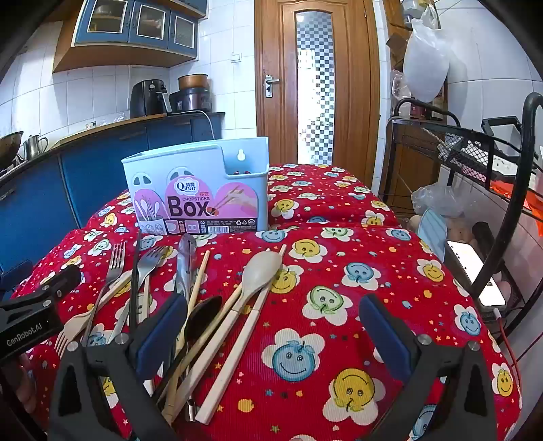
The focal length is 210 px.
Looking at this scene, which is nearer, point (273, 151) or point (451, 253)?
point (451, 253)

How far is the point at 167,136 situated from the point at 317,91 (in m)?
0.998

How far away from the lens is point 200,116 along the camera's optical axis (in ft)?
3.695

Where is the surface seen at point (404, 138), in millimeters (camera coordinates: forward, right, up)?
(388, 319, 234)

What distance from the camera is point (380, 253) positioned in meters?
0.202

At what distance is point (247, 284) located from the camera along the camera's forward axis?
0.521 feet

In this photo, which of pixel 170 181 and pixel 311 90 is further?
pixel 311 90

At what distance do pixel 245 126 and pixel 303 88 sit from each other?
51.5 cm

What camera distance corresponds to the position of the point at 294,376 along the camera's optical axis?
10.2 centimetres

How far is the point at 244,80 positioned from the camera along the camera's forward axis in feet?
3.924

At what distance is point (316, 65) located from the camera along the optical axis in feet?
3.370

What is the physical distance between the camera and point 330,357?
0.110 meters

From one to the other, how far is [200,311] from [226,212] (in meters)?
0.140

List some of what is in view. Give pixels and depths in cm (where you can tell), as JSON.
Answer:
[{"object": "white phone", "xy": [472, 274]}, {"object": "beige spoon", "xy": [258, 271], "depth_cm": 16.9}, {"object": "dark spoon", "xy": [201, 319], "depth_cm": 12.1}, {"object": "black metal rack", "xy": [492, 162]}]

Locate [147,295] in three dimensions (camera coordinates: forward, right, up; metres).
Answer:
(0.154, -0.109, -0.053)

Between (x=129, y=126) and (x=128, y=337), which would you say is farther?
(x=129, y=126)

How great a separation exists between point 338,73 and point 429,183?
1020 mm

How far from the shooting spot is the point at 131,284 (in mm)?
159
